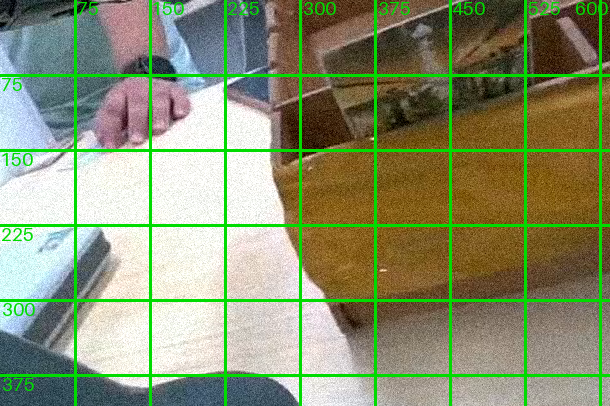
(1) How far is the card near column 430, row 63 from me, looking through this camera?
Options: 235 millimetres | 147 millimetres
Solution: 147 millimetres
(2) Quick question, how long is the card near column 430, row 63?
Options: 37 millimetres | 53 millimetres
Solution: 53 millimetres
